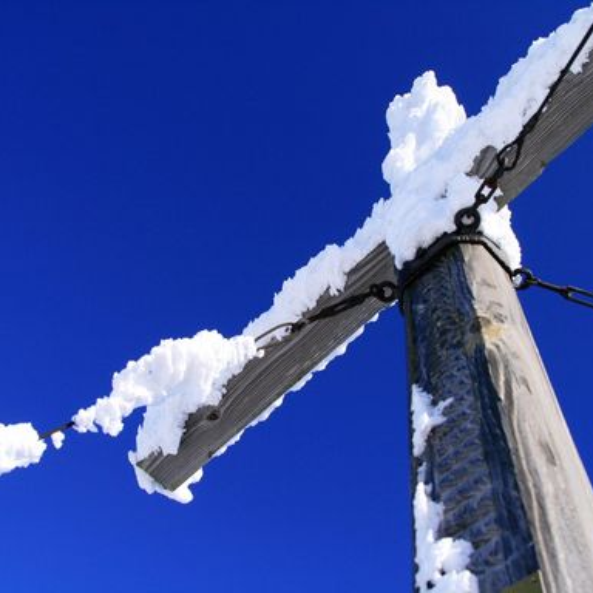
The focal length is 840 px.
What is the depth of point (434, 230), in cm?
193.2
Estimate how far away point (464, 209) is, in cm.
193.7
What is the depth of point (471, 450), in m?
1.46
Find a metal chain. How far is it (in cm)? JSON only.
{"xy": [337, 308], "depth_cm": 226.6}
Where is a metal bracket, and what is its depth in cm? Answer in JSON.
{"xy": [439, 250], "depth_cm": 190.6}
